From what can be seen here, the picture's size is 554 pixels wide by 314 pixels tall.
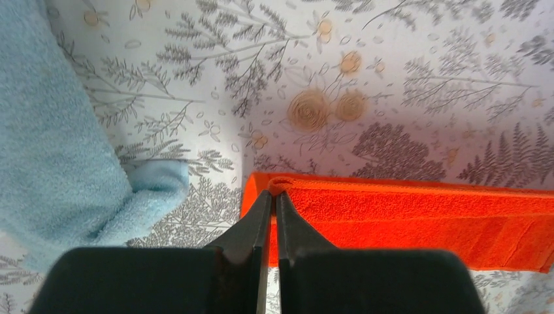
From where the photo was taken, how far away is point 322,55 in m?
0.240

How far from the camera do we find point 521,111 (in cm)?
31.1

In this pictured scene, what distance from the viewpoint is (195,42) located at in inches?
8.46

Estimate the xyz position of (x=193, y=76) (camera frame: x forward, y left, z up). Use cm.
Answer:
(22.3, 6.8, 6.6)

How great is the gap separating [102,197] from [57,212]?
0.082 feet

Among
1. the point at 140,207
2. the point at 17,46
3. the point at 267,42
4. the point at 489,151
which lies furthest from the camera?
the point at 489,151

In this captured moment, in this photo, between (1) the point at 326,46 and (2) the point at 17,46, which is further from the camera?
(1) the point at 326,46

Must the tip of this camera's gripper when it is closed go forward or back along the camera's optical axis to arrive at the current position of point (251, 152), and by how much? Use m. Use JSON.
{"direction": "forward", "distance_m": 0.110}

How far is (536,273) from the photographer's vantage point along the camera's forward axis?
17.34 inches

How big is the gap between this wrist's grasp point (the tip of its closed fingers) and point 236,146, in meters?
0.114

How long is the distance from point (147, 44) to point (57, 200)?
123 millimetres

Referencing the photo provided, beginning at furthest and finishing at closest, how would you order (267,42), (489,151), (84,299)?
(489,151)
(267,42)
(84,299)

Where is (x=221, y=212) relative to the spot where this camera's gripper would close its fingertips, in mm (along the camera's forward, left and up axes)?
(127, 53, -33)

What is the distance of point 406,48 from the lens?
254mm

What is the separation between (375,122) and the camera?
27.5 centimetres

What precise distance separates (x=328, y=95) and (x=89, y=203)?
8.05 inches

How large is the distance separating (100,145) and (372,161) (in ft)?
0.791

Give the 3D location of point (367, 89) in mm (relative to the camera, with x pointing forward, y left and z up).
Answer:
(261, -83, 65)

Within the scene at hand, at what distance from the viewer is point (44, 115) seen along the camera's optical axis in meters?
0.155

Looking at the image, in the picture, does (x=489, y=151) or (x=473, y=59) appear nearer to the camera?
(x=473, y=59)

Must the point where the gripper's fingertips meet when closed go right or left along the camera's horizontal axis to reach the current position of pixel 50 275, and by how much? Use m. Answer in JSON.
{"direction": "left", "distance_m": 0.024}

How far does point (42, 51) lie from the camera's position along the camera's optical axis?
15.2 cm

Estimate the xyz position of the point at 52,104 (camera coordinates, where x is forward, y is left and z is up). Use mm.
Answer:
(158, 128, 31)

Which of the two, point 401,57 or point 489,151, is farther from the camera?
point 489,151

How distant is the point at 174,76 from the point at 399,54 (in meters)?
0.197

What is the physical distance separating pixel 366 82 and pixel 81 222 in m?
0.248

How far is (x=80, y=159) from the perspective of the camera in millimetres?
173
